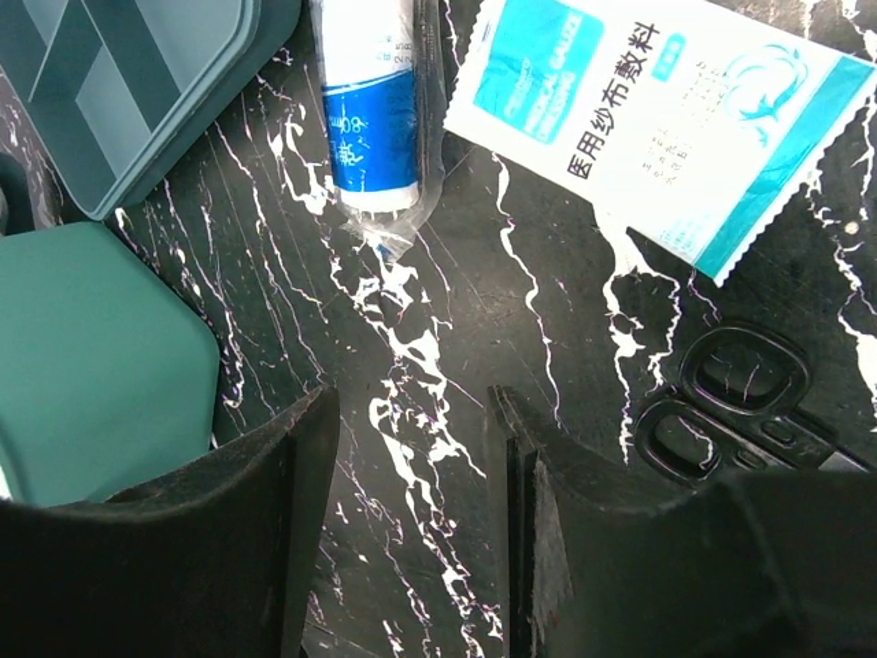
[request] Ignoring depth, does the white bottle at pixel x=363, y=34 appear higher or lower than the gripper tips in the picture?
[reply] Higher
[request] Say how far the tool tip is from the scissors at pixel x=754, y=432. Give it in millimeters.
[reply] About 104 mm
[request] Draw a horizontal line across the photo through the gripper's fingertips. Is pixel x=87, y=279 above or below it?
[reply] Above
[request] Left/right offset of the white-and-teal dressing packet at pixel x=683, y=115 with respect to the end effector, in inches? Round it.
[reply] Right by 3 in
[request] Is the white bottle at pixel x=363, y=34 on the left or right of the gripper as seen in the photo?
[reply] Left
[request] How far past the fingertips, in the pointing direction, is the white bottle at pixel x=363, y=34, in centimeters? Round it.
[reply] About 9 cm
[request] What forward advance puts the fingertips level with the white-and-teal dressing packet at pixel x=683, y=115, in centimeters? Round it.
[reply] About 5 cm
